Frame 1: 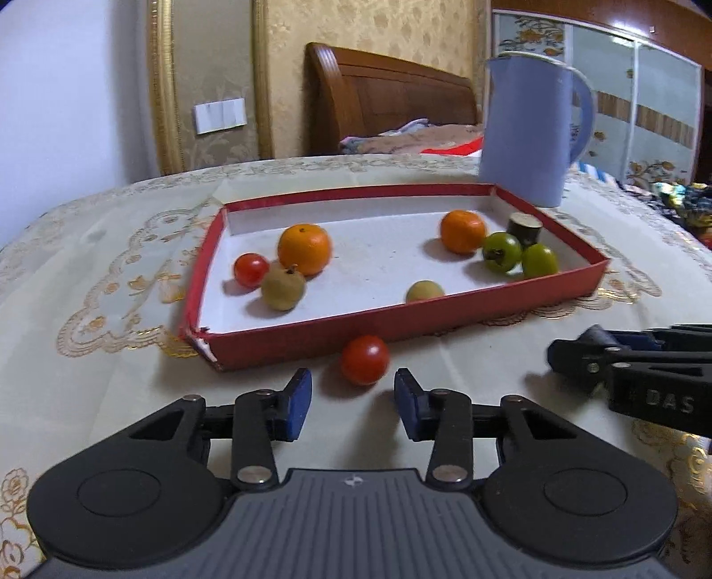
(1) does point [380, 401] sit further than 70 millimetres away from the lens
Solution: Yep.
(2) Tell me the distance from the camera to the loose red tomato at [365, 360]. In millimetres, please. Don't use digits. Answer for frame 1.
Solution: One hundred sixty-two millimetres.
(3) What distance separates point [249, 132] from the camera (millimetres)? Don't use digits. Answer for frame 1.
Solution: Nine hundred forty-five millimetres.
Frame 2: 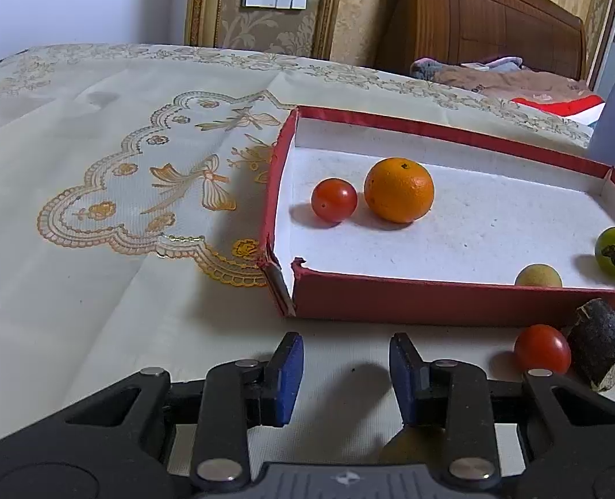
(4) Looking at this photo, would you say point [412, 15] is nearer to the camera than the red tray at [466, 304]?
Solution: Nope.
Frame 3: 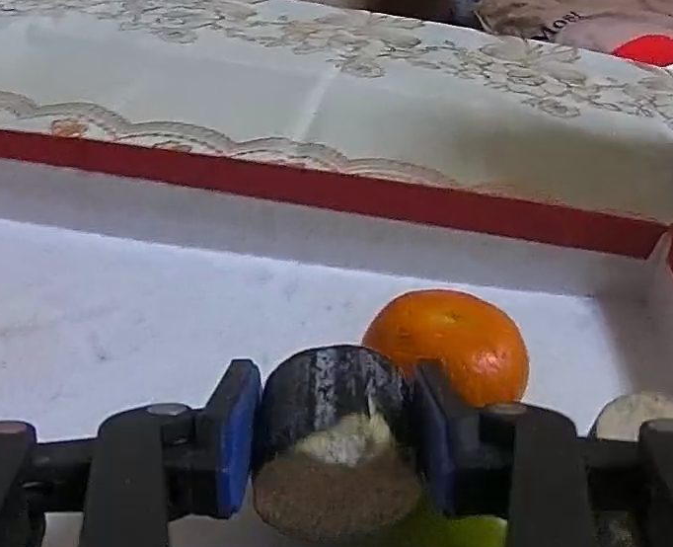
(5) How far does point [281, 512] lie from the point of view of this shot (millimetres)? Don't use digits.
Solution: One hundred twenty-six millimetres.
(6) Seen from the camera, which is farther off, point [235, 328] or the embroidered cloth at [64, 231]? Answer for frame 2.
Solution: The embroidered cloth at [64, 231].
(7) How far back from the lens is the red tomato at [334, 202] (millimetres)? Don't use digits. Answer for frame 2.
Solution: Two hundred forty-one millimetres.
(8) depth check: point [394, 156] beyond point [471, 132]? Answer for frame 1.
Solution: Nope.
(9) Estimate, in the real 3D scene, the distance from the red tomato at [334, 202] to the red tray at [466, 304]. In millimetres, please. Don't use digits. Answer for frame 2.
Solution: Ninety-seven millimetres.
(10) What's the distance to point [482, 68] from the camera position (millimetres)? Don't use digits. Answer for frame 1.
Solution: Two thousand three hundred seventy-eight millimetres.
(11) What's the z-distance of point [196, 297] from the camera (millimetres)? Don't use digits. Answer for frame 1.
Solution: One hundred eighty-seven millimetres.
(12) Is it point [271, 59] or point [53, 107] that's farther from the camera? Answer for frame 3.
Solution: Point [271, 59].
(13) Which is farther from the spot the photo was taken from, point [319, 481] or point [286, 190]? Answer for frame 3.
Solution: Point [286, 190].
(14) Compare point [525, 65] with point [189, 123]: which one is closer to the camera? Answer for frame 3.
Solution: Point [189, 123].
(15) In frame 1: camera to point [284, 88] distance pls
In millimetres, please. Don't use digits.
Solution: One thousand eighteen millimetres.
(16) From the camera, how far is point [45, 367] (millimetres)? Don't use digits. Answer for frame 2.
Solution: One hundred forty-five millimetres.
